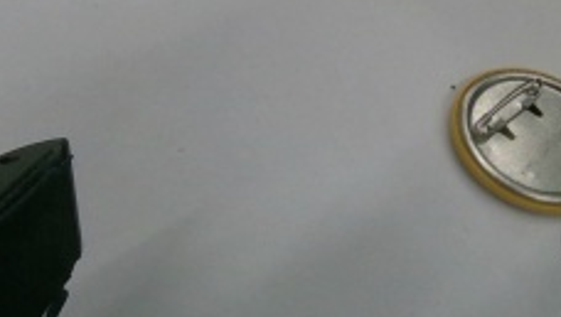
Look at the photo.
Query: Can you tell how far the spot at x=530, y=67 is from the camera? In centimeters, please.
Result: About 16.0 centimeters.
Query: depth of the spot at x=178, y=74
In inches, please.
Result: About 5.9 inches.
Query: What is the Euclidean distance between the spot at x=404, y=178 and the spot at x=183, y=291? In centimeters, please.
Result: About 6.1 centimeters.
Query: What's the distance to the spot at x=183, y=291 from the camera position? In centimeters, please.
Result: About 12.0 centimeters.
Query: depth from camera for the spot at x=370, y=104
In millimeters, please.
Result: About 149 millimeters.
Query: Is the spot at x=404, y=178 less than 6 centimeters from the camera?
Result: No.
